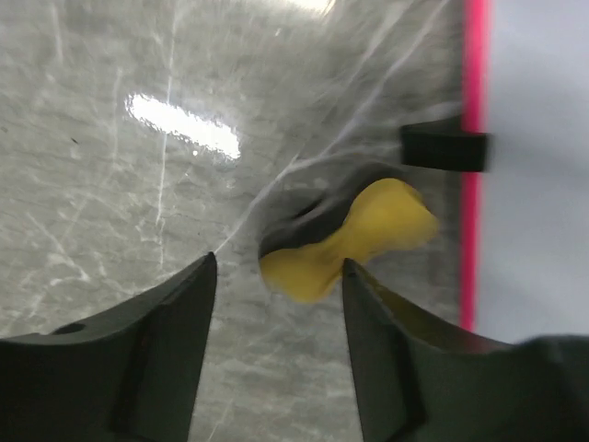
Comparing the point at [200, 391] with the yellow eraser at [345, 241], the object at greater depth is the point at [200, 391].
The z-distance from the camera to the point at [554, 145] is 14.9 centimetres.
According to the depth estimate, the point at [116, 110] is 15.7 centimetres from the camera.
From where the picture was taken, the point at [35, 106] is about 15.8 centimetres away.
